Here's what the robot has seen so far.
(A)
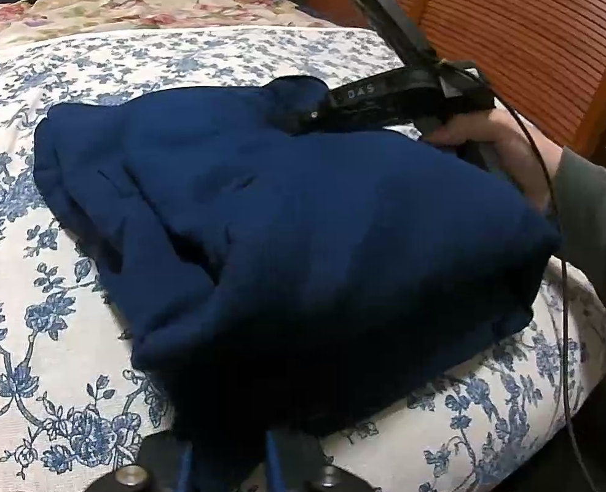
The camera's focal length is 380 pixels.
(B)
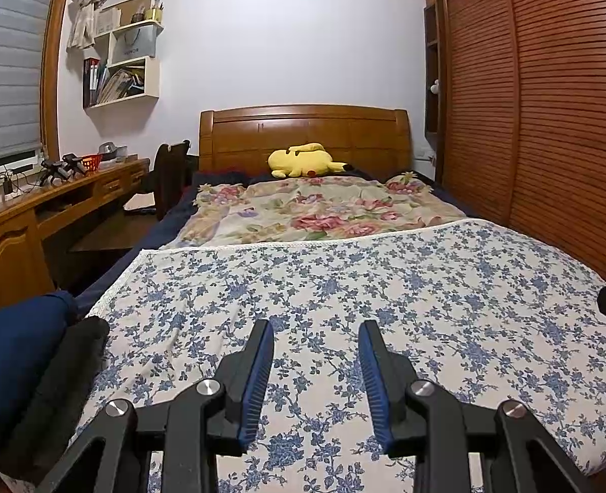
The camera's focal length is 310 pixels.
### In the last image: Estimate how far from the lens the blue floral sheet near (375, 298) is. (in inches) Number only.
27.4

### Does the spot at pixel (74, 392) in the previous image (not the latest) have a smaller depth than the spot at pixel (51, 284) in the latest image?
yes

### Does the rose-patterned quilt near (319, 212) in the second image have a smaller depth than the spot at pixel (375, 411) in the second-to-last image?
no

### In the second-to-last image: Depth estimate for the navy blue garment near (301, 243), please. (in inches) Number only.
4.1

